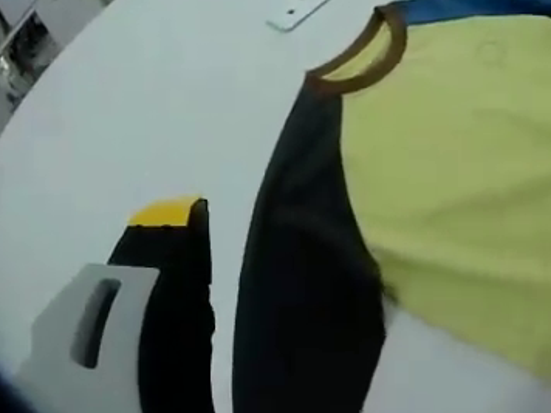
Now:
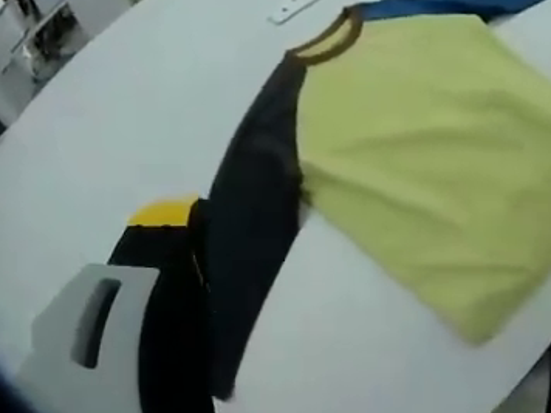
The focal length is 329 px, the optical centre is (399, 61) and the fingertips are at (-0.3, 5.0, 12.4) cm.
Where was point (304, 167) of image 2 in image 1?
[375, 253]
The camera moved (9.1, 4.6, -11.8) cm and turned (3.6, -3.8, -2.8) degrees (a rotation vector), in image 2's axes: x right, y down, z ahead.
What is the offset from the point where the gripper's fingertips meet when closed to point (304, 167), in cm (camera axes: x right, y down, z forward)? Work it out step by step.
Match in image 1: (375, 253)
Lens distortion: too large to triangulate
Depth by eye ≈ 32.9 cm
Right of the camera ≈ -10.3 cm
Down from the camera ≈ 11.4 cm
From the fingertips = (right, down, depth) - fingertips = (-10.3, 11.4, 32.9) - (-0.3, 5.0, 12.4) = (-10.0, 6.4, 20.5) cm
Between the fingers? no
